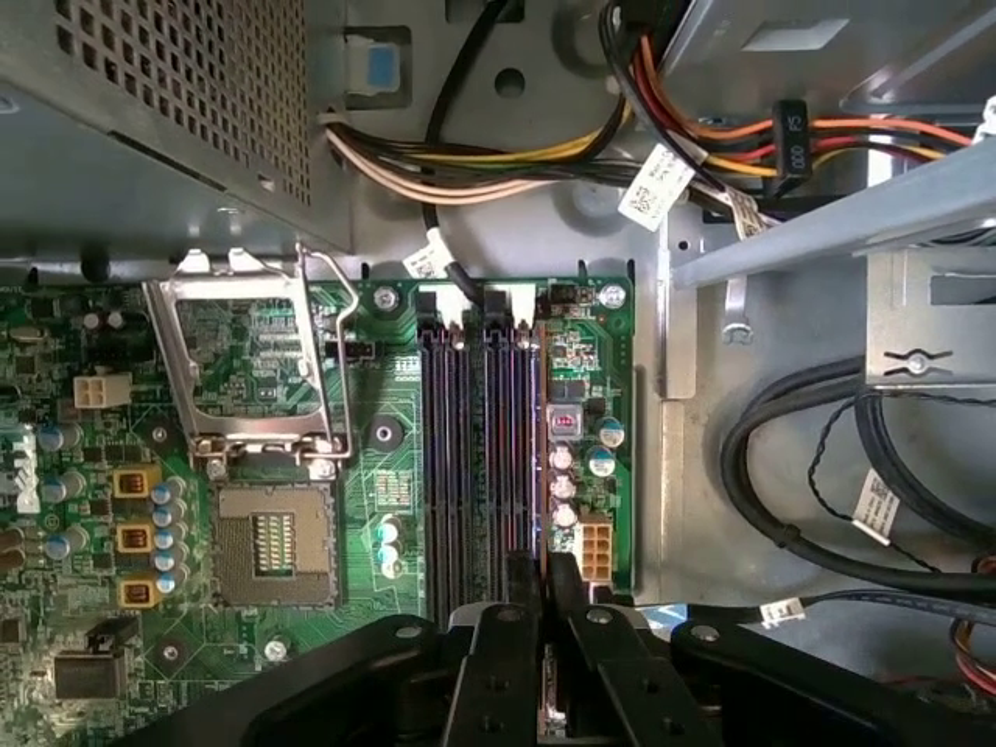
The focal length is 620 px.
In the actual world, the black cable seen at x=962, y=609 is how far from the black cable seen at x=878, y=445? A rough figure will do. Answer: In the real scene, the black cable seen at x=962, y=609 and the black cable seen at x=878, y=445 are separated by 5 centimetres, point to point.
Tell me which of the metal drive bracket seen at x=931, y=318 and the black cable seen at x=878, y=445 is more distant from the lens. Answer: When the metal drive bracket seen at x=931, y=318 and the black cable seen at x=878, y=445 are compared by camera distance, the farther is the black cable.
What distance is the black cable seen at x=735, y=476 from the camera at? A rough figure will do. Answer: The camera sees the black cable seen at x=735, y=476 at a depth of 21 centimetres.
